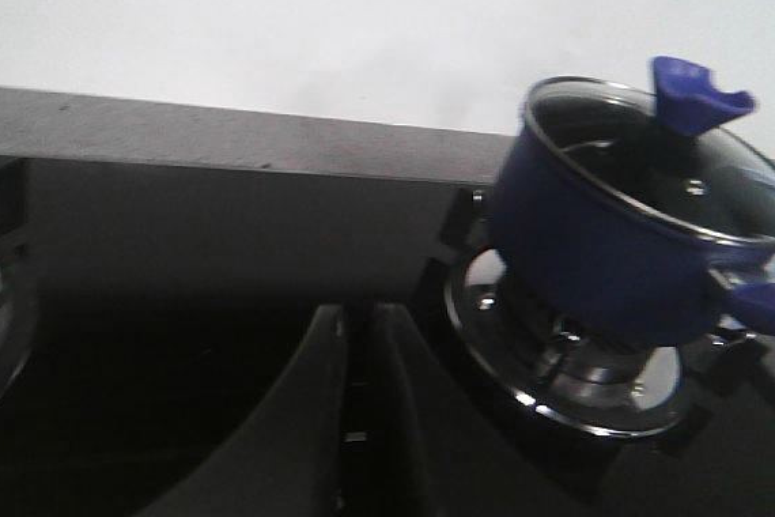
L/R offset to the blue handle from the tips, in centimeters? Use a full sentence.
The sideways correction needed to align the end effector with the blue handle is 18.7 centimeters right.
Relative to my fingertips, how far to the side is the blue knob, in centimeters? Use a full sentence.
Taken left-right from the claw, the blue knob is located 17.6 centimeters right.
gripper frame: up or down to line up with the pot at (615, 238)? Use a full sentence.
In the gripper's frame, pointing straight at the pot at (615, 238) requires the gripper to move down.
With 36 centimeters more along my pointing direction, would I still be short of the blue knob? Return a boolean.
False
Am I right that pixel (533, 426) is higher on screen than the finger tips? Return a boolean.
False.
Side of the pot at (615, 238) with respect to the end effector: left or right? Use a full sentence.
Measured against the claw, the pot lies right.
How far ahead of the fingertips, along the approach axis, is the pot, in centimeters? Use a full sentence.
For the fingertips to be even with the pot, the arm must advance 21.0 centimeters.
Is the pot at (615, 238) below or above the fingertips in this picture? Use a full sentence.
In the picture, the pot at (615, 238) is above the fingertips.
